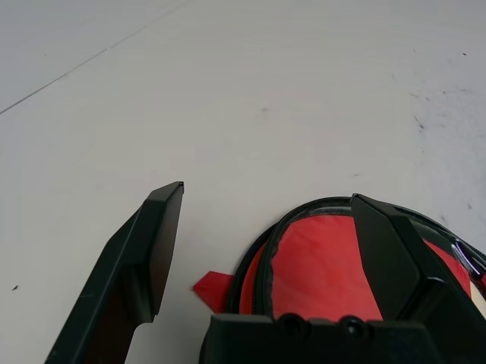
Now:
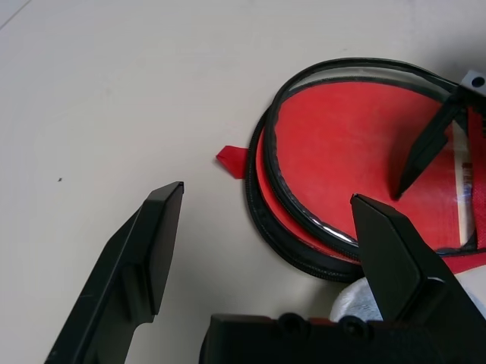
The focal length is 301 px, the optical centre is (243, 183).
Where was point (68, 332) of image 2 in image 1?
on the gripper
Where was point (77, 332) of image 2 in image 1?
on the gripper
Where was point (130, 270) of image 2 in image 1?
on the gripper
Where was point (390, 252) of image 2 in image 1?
on the gripper
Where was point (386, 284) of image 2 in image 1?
on the gripper
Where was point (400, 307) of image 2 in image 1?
on the gripper
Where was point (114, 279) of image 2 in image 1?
on the gripper
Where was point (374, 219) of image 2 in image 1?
on the gripper
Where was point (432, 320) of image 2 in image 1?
on the gripper
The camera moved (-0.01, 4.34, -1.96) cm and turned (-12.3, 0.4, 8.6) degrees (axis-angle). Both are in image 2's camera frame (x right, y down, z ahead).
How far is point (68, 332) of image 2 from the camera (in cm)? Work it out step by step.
Match in image 1: it moves with the camera, so can't triangulate
Depth ≈ 6.0 cm
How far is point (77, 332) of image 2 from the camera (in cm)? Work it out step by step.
Match in image 1: it moves with the camera, so can't triangulate
Depth ≈ 6.0 cm
